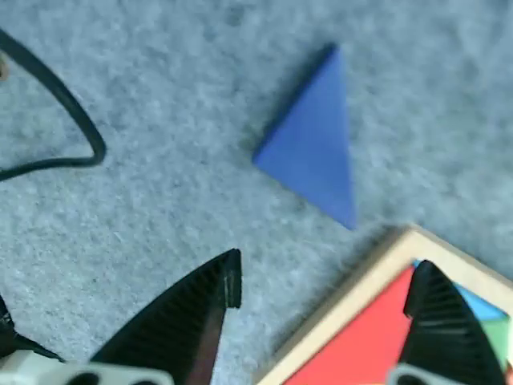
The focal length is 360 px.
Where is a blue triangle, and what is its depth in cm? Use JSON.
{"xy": [303, 152], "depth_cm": 12.1}
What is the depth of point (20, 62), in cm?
12.2
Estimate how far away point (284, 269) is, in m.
0.155
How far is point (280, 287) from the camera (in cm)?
16.0
